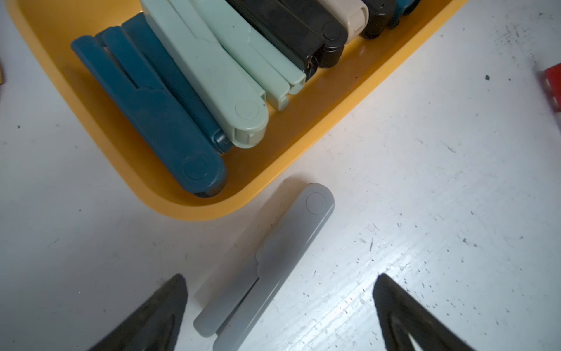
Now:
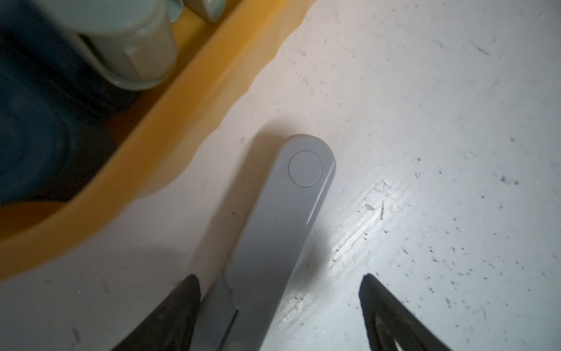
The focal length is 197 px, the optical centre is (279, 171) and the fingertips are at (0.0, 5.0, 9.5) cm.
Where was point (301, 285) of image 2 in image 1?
[309, 285]
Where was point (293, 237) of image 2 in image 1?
[301, 242]
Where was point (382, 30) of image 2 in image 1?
[381, 128]
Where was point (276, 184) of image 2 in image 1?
[297, 208]
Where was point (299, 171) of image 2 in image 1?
[312, 204]
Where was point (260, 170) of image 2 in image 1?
[289, 199]
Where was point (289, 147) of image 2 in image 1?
[309, 189]
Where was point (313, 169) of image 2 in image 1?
[320, 204]
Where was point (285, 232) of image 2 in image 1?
[297, 238]
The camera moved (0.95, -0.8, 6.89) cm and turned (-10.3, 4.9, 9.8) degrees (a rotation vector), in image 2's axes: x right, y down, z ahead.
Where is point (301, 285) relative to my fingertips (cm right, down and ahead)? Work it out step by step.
Same point in image 1: (309, 285)
Lens distortion: small
Without the rotation = (309, 285) rotated by (10.3, -4.9, -9.8) degrees = (305, 236)
Parallax in y = 236 − 285 = -49 px
Pixels from centre = 236 − 171 = 65 px
Depth = (focal length × move down − pixels from centre × move ahead) / parallax = (197 × (-0.8) − 65 × 6.89) / (-49) = (-157.6 − 447.85) / (-49) = -605.45 / (-49) = 12.4 cm
Right of the camera ≈ 1.4 cm
Down from the camera ≈ 6.7 cm
Offset = (right, down, depth) − fingertips = (1.4, 6.7, 12.4) − (0.0, 5.0, 9.5) = (1.4, 1.7, 2.9) cm
Would closing now pinch that exact spot? no
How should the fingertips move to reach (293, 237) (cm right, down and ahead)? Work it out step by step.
Same point in image 1: (301, 242)
Lens distortion: small
Without the rotation = (301, 242) rotated by (10.3, -4.9, -9.8) degrees = (292, 201)
Parallax in y = 201 − 237 = -36 px
Pixels from centre = 201 − 171 = 30 px
Depth = (focal length × move down − pixels from centre × move ahead) / parallax = (197 × (-0.8) − 30 × 6.89) / (-36) = (-157.6 − 206.7) / (-36) = -364.3 / (-36) = 10.1 cm
Right of the camera ≈ 0.7 cm
Down from the camera ≈ 3.1 cm
Offset = (right, down, depth) − fingertips = (0.7, 3.1, 10.1) − (0.0, 5.0, 9.5) = (0.7, -1.9, 0.6) cm
Would closing now pinch that exact spot? maybe
